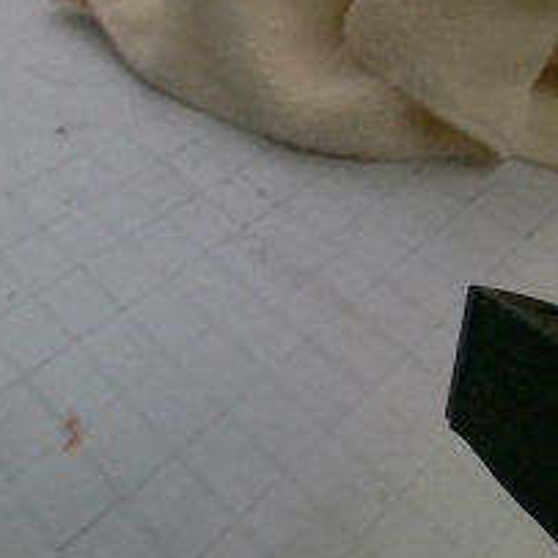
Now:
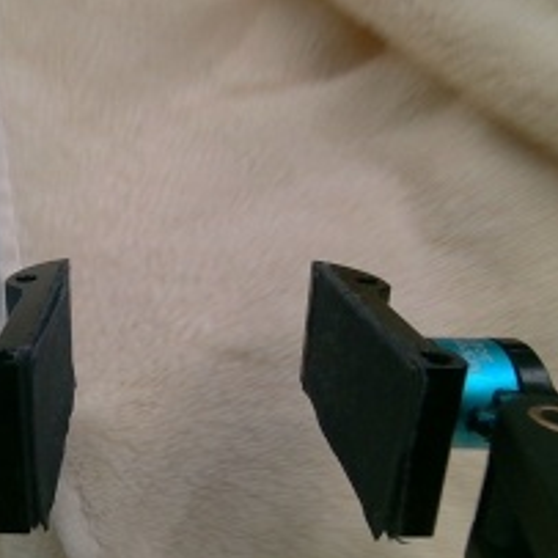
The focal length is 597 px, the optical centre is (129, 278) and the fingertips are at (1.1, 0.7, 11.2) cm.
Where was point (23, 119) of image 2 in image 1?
[139, 42]
